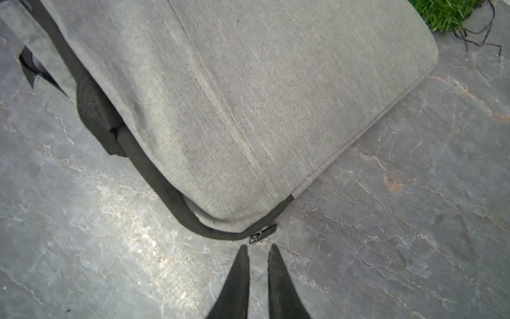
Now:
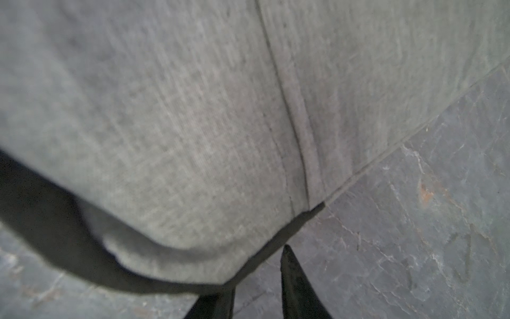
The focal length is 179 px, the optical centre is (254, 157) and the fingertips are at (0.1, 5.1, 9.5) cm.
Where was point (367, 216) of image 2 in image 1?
[344, 207]
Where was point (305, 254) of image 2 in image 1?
[301, 236]
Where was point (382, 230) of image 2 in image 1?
[361, 216]
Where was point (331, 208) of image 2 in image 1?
[313, 204]
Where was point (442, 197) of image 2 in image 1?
[414, 185]
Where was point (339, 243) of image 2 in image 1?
[325, 228]
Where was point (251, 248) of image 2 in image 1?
[252, 219]
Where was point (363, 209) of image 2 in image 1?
[339, 202]
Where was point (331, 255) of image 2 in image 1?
[321, 237]
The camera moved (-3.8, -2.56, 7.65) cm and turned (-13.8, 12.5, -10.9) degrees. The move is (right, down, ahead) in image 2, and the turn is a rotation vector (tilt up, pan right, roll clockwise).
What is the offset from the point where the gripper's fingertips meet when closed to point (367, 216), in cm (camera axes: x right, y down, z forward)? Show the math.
Match in image 1: (344, 207)
Lens distortion: small
With the camera's turn undone = (344, 207) rotated by (13.8, -12.5, 10.9) degrees = (291, 171)
Shift in x = 291 - 367 = -76 px
Pixels from centre = 291 - 254 = 37 px
Depth = (focal length × move right - pixels from centre × move ahead) / shift = (179 × (-3.8) - 37 × 7.65) / (-76) = (-680.2 - 283.05) / (-76) = -963.25 / (-76) = 12.7 cm
Right of the camera ≈ 8.1 cm
Down from the camera ≈ 3.9 cm
From the fingertips = (right, down, depth) - fingertips = (8.1, 3.9, 12.7) - (0.1, 5.1, 9.5) = (8.0, -1.2, 3.2) cm
Between the fingers? no
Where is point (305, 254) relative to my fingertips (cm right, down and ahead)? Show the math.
Match in image 1: (301, 236)
Lens distortion: small
With the camera's turn undone = (301, 236) rotated by (13.8, -12.5, 10.9) degrees = (249, 191)
Shift in y = 191 - 254 = -63 px
Pixels from centre = 191 - 157 = 34 px
Depth = (focal length × move down - pixels from centre × move ahead) / shift = (179 × (-2.56) - 34 × 7.65) / (-63) = (-458.24 - 260.1) / (-63) = -718.34 / (-63) = 11.4 cm
Right of the camera ≈ 3.3 cm
Down from the camera ≈ 5.8 cm
From the fingertips = (right, down, depth) - fingertips = (3.3, 5.8, 11.4) - (0.1, 5.1, 9.5) = (3.2, 0.7, 1.9) cm
Between the fingers? maybe
